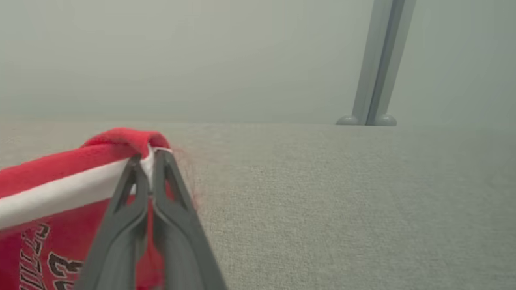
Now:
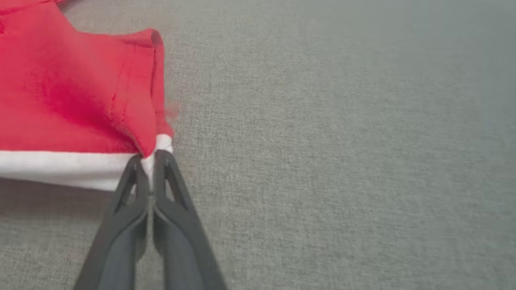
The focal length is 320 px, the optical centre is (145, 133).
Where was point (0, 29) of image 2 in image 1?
hidden
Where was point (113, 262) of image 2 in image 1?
on the gripper
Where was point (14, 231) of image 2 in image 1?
out of view
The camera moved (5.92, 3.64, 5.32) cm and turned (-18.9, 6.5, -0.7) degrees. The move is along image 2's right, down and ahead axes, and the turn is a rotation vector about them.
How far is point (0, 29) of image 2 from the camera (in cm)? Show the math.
In image 1: hidden, so can't triangulate
Depth by eye ~ 20.2 cm
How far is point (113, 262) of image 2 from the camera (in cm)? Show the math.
In image 1: it moves with the camera, so can't triangulate
Depth by eye ~ 6.6 cm
